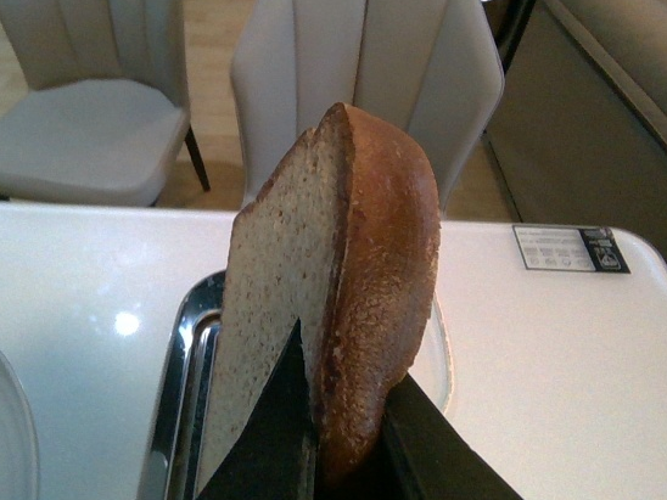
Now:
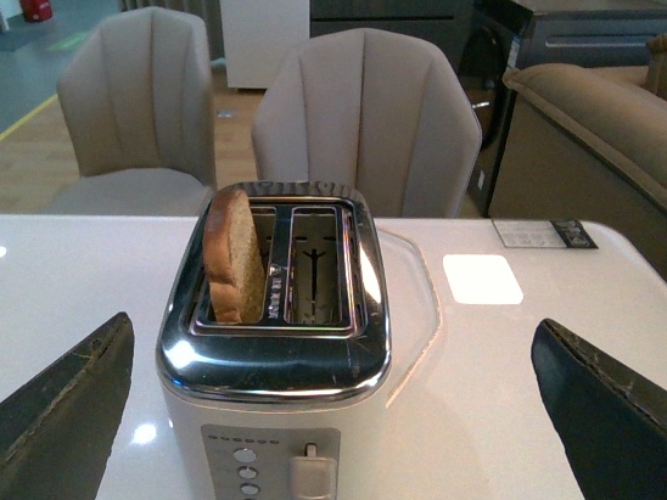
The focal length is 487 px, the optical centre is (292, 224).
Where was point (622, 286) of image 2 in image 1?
[651, 327]
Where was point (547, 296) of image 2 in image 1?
[568, 342]
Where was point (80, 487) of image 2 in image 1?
on the gripper
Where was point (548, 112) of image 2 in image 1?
[573, 30]
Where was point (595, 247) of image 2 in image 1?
[627, 271]
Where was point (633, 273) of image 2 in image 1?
[664, 307]
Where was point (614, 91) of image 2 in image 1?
[657, 16]
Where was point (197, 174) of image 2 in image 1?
[167, 91]
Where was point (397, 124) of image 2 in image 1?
[405, 61]
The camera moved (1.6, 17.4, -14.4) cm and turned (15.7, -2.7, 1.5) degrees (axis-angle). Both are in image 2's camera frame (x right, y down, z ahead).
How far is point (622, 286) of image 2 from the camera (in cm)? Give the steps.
In image 1: (651, 327)
Lens distortion: small
Without the rotation = (651, 327) rotated by (-15.7, 2.7, -1.5) degrees = (733, 475)
Shift in y = 475 - 286 = 189 px
Pixels from centre = 475 - 224 = 251 px
Depth = (focal length * move down - pixels from centre * move ahead) / shift = (487 * 17.4 - 251 * (-14.4)) / 189 = (8473.8 - (-3614.4)) / 189 = 12088.2 / 189 = 64.0 cm
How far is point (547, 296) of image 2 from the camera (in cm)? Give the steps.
In image 1: (568, 342)
Lens distortion: small
Without the rotation = (568, 342) rotated by (-15.7, 2.7, -1.5) degrees = (639, 495)
Shift in y = 495 - 296 = 199 px
Pixels from centre = 495 - 224 = 271 px
Depth = (focal length * move down - pixels from centre * move ahead) / shift = (487 * 17.4 - 271 * (-14.4)) / 199 = (8473.8 - (-3902.4)) / 199 = 12376.2 / 199 = 62.2 cm
